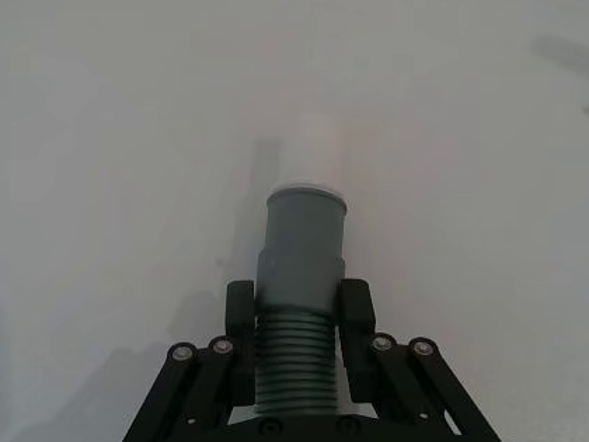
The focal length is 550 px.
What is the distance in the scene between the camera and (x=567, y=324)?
0.586 ft

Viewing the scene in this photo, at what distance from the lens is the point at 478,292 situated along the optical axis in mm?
181

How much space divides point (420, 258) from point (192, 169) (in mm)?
89

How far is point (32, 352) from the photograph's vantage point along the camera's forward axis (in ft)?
0.59

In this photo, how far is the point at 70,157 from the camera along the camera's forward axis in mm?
208

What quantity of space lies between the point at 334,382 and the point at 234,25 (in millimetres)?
158

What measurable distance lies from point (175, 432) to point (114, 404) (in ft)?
0.21

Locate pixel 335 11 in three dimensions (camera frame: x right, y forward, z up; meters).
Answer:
(0.017, 0.237, 0.089)

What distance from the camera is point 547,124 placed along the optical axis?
21.2 cm

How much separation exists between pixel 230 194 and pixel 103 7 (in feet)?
0.38

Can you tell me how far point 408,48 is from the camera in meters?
0.22

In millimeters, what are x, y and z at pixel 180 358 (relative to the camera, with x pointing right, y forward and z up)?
(-30, 142, -36)

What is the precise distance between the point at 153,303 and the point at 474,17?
17.2cm

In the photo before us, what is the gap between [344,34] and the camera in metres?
0.23

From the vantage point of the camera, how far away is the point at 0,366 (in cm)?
17.9

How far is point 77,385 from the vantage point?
0.573 feet

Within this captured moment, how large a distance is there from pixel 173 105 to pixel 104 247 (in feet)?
0.21

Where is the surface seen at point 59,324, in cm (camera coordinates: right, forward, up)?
(-7.9, 18.2, -3.5)
